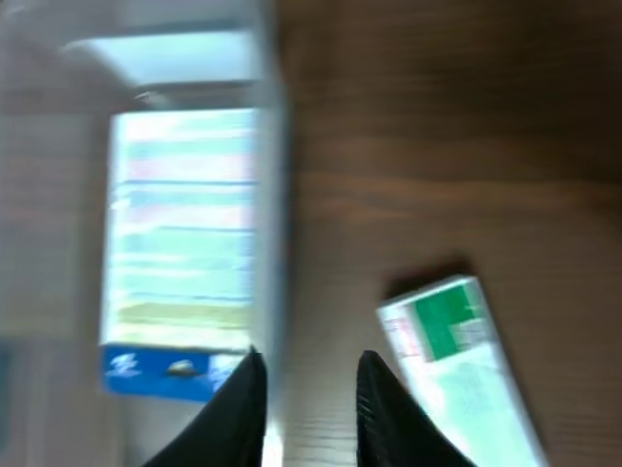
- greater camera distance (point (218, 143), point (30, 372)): point (30, 372)
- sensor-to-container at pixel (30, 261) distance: 29.7 cm
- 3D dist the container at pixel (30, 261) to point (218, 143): 17.2 cm
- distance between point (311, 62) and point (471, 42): 9.9 cm
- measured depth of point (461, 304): 22.7 cm
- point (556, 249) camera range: 24.4 cm
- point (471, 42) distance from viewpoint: 25.5 cm
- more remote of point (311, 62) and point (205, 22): point (311, 62)
